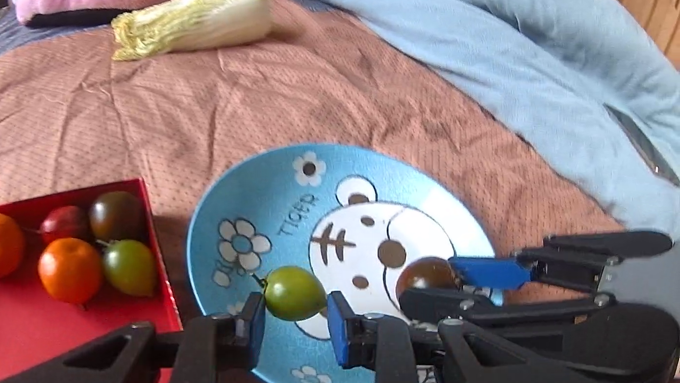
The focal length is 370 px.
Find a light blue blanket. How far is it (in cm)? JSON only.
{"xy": [484, 18], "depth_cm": 41.4}
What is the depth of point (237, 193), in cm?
24.8
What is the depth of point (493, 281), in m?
0.19
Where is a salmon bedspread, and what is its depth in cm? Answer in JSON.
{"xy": [190, 106], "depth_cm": 33.5}
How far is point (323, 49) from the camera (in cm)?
45.9
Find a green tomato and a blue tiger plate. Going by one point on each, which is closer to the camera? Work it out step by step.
Green tomato: pixel (294, 294), depth ≈ 14.9 cm
Blue tiger plate: pixel (249, 205), depth ≈ 25.4 cm
Compare the depths: 14.9 < 25.4
Closer to the camera: green tomato
